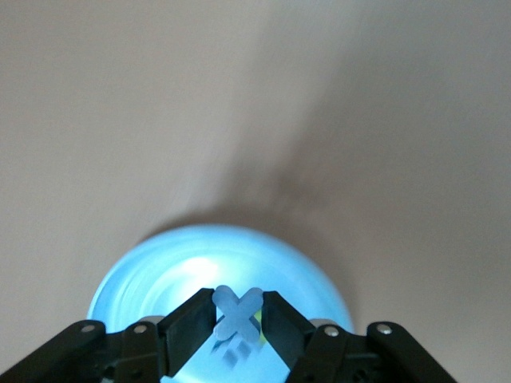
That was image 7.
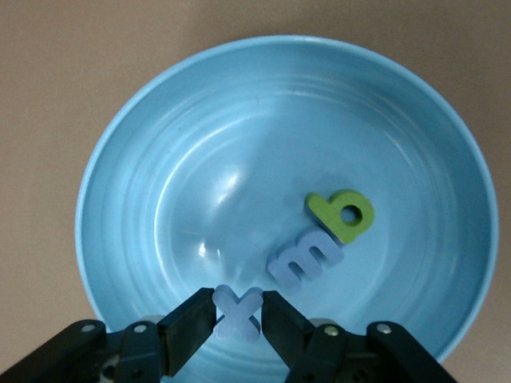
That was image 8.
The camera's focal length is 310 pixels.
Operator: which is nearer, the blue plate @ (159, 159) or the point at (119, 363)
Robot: Closer: the point at (119, 363)
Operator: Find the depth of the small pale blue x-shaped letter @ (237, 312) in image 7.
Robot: Roughly 0.140 m.
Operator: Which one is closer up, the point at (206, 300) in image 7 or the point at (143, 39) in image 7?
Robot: The point at (206, 300) in image 7, by the look of it.
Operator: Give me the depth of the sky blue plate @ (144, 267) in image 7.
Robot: Roughly 0.234 m from the viewpoint.
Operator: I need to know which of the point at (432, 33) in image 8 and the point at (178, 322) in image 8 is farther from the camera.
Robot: Looks like the point at (432, 33) in image 8.
